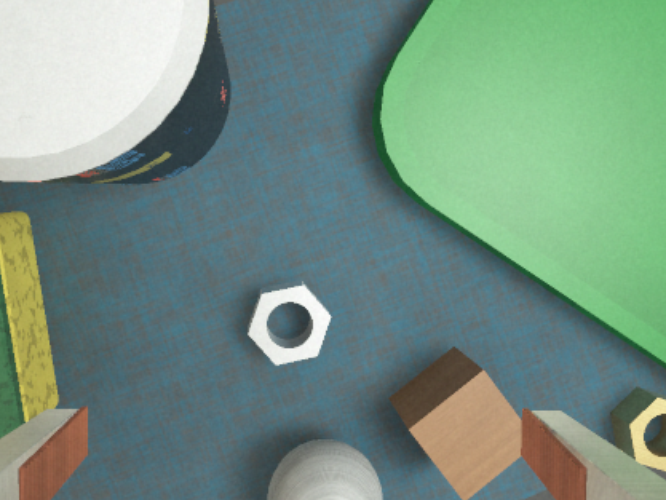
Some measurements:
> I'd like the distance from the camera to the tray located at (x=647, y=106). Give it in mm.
247 mm
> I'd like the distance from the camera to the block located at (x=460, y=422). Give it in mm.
219 mm
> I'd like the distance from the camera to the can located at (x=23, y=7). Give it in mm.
106 mm
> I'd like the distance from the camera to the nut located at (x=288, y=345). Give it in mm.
232 mm
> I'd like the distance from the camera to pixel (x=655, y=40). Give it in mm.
245 mm
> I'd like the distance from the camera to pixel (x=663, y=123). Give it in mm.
248 mm
